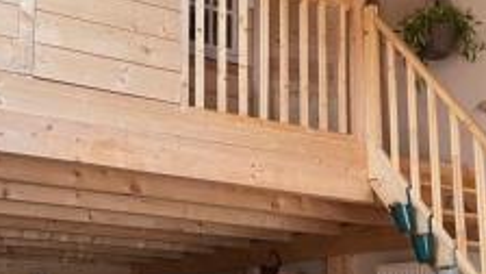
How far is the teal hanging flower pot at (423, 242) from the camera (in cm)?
420.7
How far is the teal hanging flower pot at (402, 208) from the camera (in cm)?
437.1
